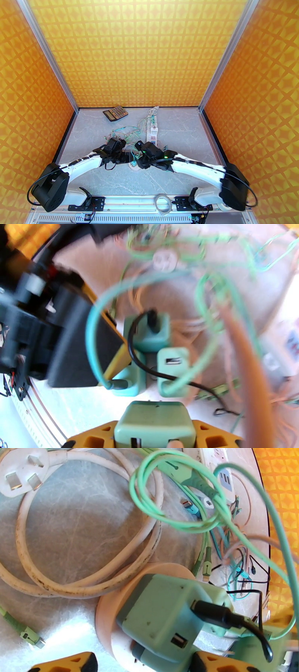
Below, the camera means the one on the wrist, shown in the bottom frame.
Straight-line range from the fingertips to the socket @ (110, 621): 3.2 cm.
